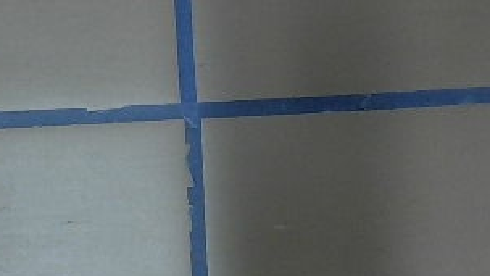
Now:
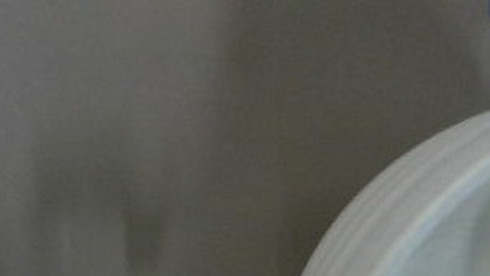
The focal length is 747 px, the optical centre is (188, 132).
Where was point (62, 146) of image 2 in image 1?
out of view
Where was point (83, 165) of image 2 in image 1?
out of view
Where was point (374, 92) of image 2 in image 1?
out of view
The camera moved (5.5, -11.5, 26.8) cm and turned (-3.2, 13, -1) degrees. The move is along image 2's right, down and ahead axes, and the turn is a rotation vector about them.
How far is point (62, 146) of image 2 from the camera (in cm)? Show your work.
In image 1: out of view, so can't triangulate
Estimated depth: about 18.3 cm
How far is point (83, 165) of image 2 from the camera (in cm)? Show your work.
In image 1: out of view, so can't triangulate
Estimated depth: about 18.5 cm
